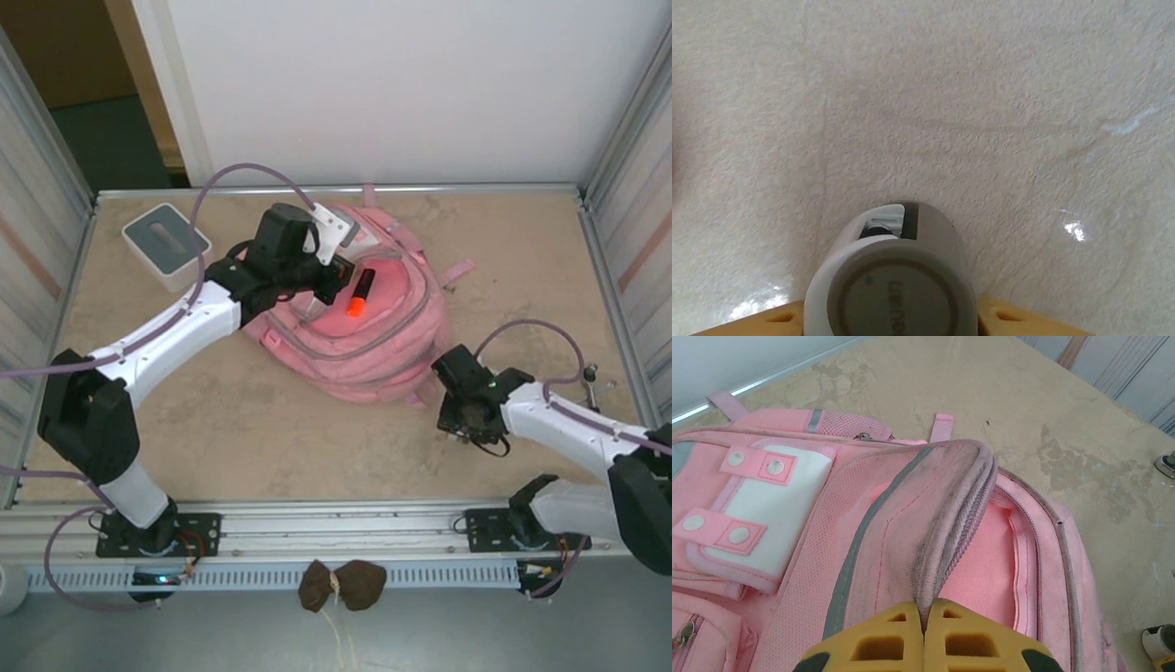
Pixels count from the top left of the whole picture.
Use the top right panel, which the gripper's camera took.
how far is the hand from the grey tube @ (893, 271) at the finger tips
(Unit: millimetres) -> 32 millimetres
